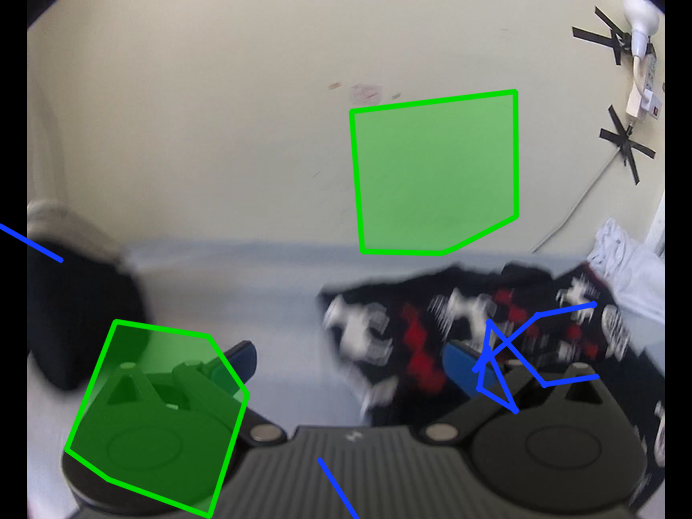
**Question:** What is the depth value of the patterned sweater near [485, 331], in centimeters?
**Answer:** 25.3 centimetres

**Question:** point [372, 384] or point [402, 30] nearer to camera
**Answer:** point [372, 384]

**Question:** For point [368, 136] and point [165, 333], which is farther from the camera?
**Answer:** point [368, 136]

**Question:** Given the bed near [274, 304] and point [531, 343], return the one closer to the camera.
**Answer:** point [531, 343]

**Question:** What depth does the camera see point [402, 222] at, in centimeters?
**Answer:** 42.8 centimetres

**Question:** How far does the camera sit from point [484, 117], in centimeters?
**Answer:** 33.8 centimetres

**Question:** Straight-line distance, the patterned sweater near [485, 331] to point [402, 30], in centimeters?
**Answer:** 35.7 centimetres

